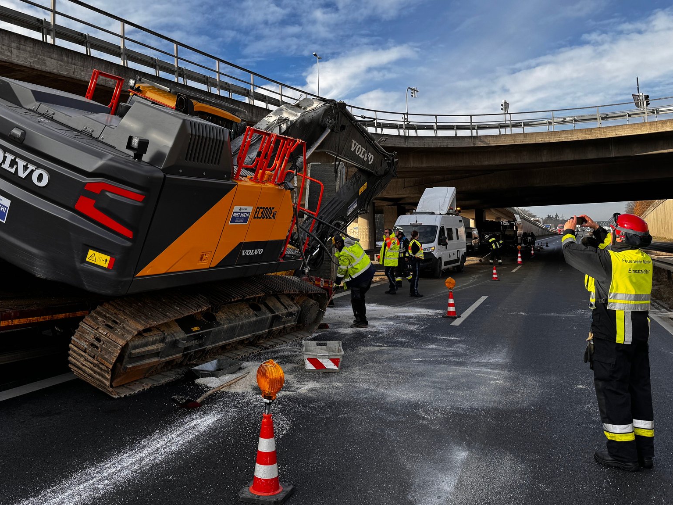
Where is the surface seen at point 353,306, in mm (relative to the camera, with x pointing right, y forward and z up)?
(291, 9866, -948)

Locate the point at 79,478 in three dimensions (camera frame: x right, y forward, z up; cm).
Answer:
(-174, 361, -152)

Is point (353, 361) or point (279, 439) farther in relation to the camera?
point (353, 361)

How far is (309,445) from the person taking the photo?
4.36 metres

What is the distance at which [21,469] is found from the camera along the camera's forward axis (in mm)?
3692

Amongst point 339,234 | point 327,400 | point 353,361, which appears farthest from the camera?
point 339,234

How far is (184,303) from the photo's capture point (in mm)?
5589

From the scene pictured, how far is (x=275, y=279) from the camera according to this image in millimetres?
7652

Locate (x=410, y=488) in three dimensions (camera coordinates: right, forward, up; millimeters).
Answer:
(481, 3704, -1554)

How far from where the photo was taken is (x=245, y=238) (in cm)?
593

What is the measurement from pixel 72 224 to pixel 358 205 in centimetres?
662

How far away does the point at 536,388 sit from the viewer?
618 cm

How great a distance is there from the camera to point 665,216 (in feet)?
242

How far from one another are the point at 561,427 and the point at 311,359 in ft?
9.05

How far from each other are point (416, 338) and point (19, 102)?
6.53 meters

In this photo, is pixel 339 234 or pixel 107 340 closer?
pixel 107 340

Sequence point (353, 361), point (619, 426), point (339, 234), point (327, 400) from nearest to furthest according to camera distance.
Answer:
1. point (619, 426)
2. point (327, 400)
3. point (353, 361)
4. point (339, 234)

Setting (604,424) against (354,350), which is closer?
(604,424)

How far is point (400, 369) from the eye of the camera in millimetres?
6927

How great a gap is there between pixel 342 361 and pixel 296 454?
3135 mm

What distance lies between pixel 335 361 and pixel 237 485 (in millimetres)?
3008

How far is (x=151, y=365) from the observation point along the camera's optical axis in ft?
16.7

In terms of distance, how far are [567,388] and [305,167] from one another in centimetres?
414
